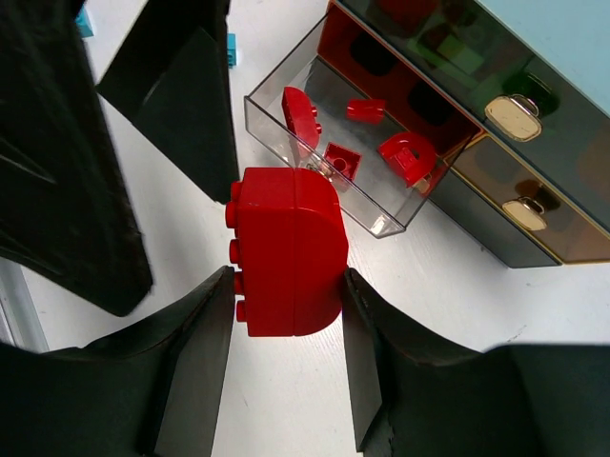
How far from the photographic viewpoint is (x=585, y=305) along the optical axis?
0.47 meters

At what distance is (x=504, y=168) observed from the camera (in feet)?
1.05

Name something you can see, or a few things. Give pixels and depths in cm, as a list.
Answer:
- open drawer (289,60): 30.3 cm

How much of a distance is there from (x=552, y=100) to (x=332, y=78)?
0.20 metres

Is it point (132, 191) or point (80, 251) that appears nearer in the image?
point (80, 251)

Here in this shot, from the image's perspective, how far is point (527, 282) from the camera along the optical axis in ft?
1.50

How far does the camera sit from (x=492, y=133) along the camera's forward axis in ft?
0.97

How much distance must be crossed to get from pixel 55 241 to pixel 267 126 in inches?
9.16

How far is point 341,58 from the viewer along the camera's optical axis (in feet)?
1.19

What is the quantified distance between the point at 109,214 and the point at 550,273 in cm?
52.0

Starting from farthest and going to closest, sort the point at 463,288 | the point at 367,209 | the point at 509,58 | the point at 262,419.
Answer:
the point at 463,288 > the point at 262,419 > the point at 367,209 > the point at 509,58

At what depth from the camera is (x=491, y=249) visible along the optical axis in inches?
17.64

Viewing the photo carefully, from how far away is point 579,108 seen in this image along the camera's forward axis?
0.763 ft

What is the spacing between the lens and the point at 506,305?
1.470ft

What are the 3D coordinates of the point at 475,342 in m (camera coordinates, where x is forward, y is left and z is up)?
(0.435, -0.199, -0.127)

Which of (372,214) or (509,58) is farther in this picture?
(372,214)

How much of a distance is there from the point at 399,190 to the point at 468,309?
6.41 inches

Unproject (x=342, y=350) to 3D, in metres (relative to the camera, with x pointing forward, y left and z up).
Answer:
(0.410, -0.041, -0.128)
